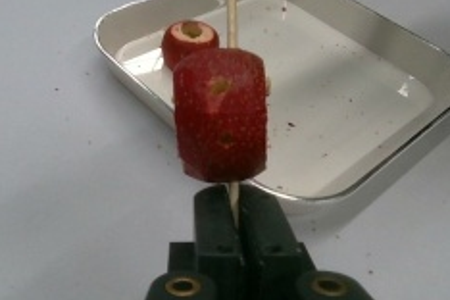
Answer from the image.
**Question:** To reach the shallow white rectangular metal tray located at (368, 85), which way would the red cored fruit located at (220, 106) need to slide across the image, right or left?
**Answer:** right

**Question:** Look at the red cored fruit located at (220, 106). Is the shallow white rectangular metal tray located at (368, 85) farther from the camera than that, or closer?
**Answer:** farther

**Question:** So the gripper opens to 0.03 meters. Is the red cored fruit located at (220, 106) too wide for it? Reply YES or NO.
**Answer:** NO

